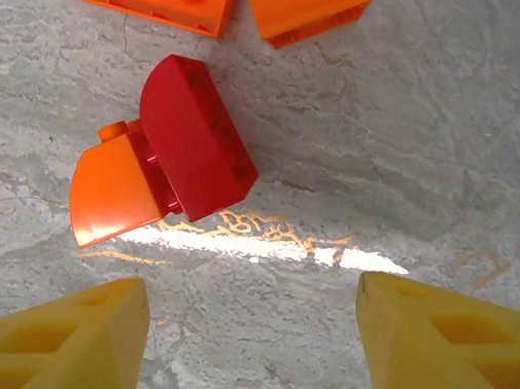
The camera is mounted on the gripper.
Left or right: in which direction does the orange curved brick at pixel (114, 188) need to move to be horizontally centred, with the camera kept still? Answer in JSON.
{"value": "right"}
Toward the orange curved brick at pixel (114, 188): must the red curved brick at pixel (197, 137) shift left or right in the frame? Answer in JSON.
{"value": "left"}
